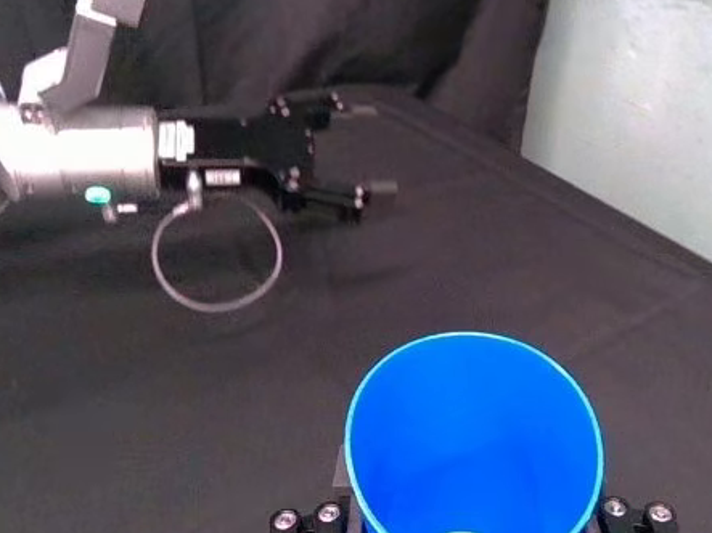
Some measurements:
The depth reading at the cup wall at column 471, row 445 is 7.3 inches.
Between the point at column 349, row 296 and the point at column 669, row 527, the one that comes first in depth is the point at column 669, row 527.
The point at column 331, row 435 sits 14.8 inches from the camera.
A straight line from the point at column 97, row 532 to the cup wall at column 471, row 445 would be 9.0 inches long.
